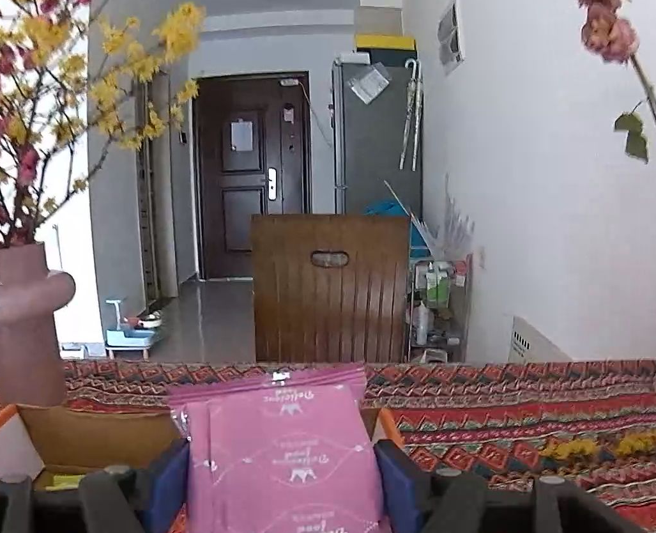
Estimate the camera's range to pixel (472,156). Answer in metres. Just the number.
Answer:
1.942
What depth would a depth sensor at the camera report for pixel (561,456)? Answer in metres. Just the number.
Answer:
0.379
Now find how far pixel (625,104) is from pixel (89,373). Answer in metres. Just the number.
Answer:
1.113
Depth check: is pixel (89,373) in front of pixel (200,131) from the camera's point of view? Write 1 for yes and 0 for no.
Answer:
1
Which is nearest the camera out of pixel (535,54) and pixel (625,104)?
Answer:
pixel (625,104)
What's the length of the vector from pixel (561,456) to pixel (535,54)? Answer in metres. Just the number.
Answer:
1.252
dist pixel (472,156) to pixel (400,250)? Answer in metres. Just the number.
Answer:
1.018
